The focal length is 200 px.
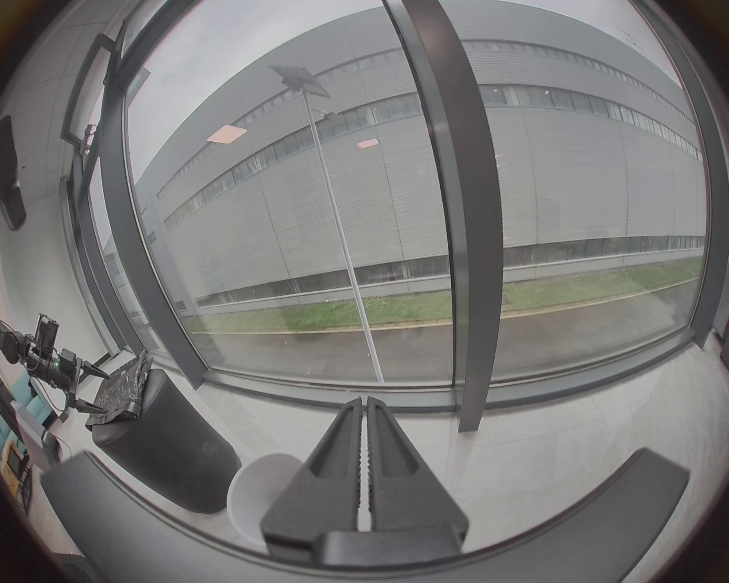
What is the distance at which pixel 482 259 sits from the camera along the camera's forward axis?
31.8cm

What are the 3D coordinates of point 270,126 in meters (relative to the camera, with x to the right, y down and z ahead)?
(-0.265, -0.470, 0.446)

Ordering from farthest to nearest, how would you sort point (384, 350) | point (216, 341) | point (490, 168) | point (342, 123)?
1. point (216, 341)
2. point (384, 350)
3. point (342, 123)
4. point (490, 168)

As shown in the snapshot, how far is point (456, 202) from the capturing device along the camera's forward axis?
33.1 cm

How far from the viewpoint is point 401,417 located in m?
0.656

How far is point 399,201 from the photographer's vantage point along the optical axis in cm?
47.1

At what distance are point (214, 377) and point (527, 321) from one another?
154.2cm

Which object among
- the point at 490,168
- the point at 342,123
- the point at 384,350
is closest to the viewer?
the point at 490,168

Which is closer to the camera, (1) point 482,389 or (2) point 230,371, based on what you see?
(1) point 482,389

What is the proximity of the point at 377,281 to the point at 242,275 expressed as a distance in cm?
51.2

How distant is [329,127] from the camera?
0.425 metres

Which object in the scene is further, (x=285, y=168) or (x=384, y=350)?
(x=384, y=350)

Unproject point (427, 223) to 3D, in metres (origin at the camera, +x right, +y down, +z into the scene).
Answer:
(0.157, -0.166, 0.476)

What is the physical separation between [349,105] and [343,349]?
74.2 centimetres

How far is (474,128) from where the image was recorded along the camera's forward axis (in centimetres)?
23.6

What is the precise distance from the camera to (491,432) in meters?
0.502

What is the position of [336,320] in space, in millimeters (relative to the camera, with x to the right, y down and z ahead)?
(-94, 97, 668)

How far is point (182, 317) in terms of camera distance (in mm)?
948

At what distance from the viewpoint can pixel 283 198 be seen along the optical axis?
0.535 metres

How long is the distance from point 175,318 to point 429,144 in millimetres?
1463

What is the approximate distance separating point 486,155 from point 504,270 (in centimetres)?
33.5

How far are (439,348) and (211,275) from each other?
93.7 cm

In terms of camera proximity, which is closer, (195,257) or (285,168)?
(285,168)
